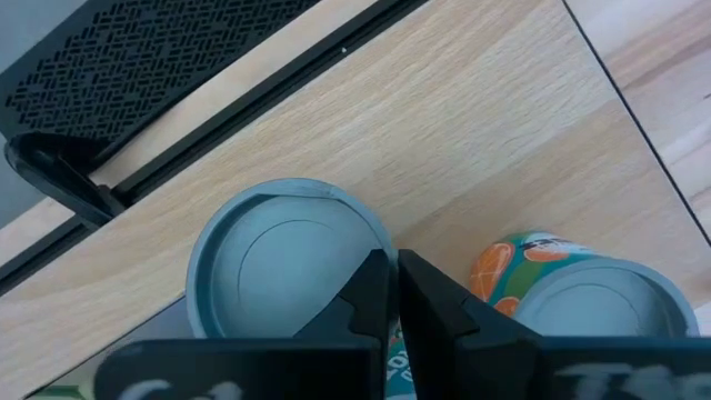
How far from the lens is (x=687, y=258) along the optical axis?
17.3 cm

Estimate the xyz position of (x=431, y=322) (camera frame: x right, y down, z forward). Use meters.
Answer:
(0.014, 0.023, 0.070)

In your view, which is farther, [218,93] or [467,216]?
[218,93]

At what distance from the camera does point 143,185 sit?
214 millimetres

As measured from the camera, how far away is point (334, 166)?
0.180m

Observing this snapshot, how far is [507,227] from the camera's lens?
177 millimetres

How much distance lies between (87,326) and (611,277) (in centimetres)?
25.1

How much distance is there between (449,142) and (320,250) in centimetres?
9.4

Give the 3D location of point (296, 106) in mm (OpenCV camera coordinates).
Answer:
(-31, -48, 178)

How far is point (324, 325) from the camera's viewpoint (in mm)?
62

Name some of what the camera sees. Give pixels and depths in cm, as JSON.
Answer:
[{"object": "orange label", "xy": [492, 269], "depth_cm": 16.0}, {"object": "grey-topped can", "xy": [361, 227], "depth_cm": 11.4}]

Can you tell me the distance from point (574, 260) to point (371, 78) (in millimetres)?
117

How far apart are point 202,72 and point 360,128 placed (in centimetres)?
40.7

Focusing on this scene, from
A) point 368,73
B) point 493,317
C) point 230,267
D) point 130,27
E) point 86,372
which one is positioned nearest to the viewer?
point 493,317

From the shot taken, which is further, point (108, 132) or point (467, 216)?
point (108, 132)

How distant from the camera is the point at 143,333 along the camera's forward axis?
194mm

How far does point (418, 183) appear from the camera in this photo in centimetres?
17.8

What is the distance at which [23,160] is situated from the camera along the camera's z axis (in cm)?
19.1
